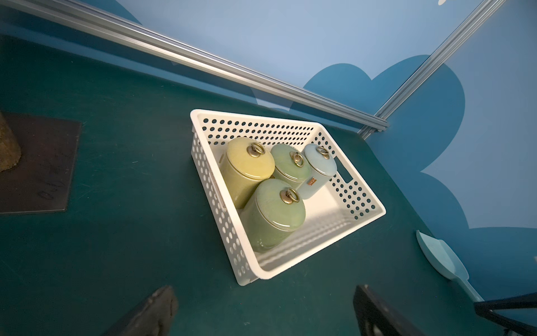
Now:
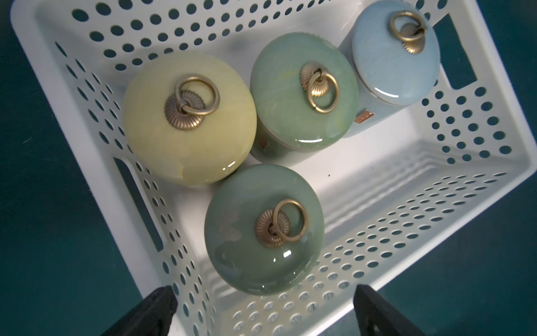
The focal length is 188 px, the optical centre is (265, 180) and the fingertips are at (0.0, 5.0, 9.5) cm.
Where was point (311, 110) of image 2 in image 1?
[295, 164]
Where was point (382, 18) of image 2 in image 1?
[313, 147]
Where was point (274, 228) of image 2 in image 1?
[288, 195]
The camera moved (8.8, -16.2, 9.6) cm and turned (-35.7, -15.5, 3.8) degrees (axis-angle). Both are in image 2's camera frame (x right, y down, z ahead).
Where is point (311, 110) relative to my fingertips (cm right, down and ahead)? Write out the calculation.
Match in image 1: (295, 164)
Lens distortion: small
With the camera's turn undone = (295, 164) rotated by (35.7, 15.5, -3.8) degrees = (367, 2)
Disparity in y = 2 - 110 = -108 px
Pixels from centre = 2 - 180 = -178 px
Depth = (focal length * move down - pixels from centre * move ahead) / disparity = (188 * (-16.2) - (-178) * 9.6) / (-108) = (-3045.6 - (-1708.8)) / (-108) = -1336.8 / (-108) = 12.4 cm
Right of the camera: about 3.1 cm
Down from the camera: about -4.3 cm
From the fingertips = (right, down, depth) - fingertips = (3.1, -4.3, 12.4) - (0.0, 5.0, 9.5) = (3.1, -9.3, 2.9) cm
Between the fingers? no
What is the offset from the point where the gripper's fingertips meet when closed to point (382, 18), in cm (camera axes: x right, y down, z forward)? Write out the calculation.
Match in image 1: (313, 147)
Lens distortion: small, but non-square pixels can throw off triangulation
Depth: about 13.7 cm
Right of the camera: about 8.6 cm
Down from the camera: about -11.1 cm
From the fingertips = (right, down, depth) - fingertips = (8.6, -11.1, 13.7) - (0.0, 5.0, 9.5) = (8.6, -16.1, 4.2) cm
Between the fingers? no
